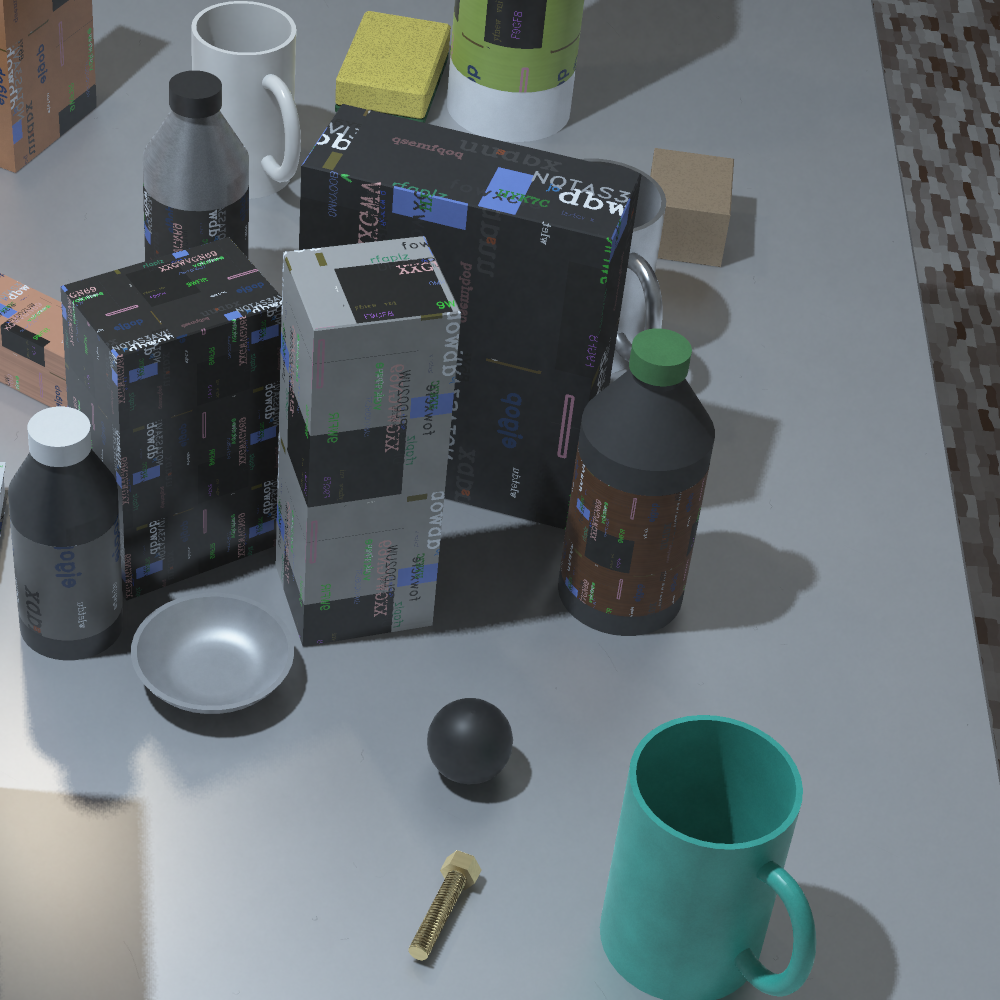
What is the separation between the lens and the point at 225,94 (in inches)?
55.48

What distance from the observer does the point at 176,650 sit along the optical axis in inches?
45.31

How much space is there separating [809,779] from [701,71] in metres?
0.68

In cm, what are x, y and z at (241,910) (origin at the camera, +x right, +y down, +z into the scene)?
(-12.1, 19.3, 103.9)

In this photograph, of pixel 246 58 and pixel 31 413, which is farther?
pixel 246 58

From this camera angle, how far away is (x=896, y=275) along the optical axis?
1461 mm

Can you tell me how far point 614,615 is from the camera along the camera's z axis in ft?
3.88

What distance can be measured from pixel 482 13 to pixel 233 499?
1.520 feet

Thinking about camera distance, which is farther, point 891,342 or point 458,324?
point 891,342

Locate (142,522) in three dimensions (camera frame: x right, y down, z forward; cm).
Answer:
(-18.6, 1.2, 114.9)

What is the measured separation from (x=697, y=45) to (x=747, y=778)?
79.4cm

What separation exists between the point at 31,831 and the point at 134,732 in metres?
0.08

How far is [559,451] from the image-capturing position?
3.984 ft

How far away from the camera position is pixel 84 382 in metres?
1.12

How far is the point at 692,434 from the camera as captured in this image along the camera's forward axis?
111.8 centimetres

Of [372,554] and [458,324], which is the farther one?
[372,554]

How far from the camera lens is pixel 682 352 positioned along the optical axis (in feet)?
3.61
